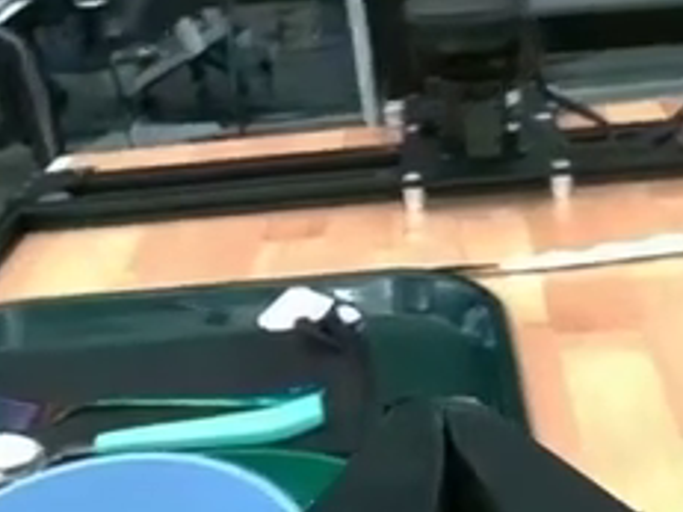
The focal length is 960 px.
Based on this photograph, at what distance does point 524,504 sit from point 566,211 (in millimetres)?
610

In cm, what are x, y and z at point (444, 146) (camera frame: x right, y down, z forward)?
(7.8, -8.3, 73.6)

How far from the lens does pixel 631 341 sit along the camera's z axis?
0.519 meters

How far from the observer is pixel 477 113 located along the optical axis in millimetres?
710

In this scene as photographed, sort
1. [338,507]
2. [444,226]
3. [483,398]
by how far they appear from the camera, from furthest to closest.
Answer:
1. [444,226]
2. [483,398]
3. [338,507]

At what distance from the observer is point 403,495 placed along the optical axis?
8.0 cm

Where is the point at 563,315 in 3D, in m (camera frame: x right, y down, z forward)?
(0.126, 0.034, 0.549)

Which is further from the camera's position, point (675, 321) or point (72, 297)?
point (72, 297)

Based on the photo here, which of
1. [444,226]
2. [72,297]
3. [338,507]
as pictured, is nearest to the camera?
[338,507]

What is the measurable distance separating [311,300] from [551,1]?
1.779ft

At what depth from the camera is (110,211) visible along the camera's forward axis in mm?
743

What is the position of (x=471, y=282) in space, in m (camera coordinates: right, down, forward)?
(0.074, 0.016, 0.552)

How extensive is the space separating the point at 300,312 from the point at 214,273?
0.368ft

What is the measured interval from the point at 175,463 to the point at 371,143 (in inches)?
21.16

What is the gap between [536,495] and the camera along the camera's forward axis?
0.080 metres

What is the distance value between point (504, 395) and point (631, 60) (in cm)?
62.0

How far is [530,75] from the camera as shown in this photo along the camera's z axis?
2.325 feet

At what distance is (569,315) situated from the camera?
548mm

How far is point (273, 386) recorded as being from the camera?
19.97 inches

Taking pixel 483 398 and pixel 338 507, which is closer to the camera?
pixel 338 507

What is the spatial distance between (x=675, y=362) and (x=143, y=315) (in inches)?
12.00

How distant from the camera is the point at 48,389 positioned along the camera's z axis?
52.7 centimetres

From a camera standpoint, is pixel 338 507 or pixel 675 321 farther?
pixel 675 321
